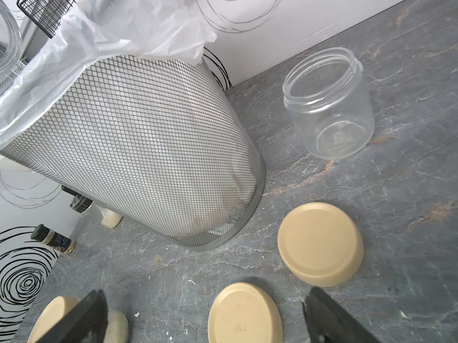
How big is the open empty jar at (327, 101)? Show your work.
Actual size ≈ 12.7 cm
Edges: (314, 53), (343, 157)
Size in the image = √((343 − 314)² + (157 − 53)²) = 108 px
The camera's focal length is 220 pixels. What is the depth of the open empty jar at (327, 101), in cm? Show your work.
Distance = focal length × actual size / size in the image = 220 × 12.7 / 108 = 25.9 cm
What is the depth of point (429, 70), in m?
0.280
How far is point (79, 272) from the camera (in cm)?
55.6
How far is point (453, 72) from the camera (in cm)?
26.1
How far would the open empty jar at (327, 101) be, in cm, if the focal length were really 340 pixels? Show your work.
Distance = focal length × actual size / size in the image = 340 × 12.7 / 108 = 40.0 cm
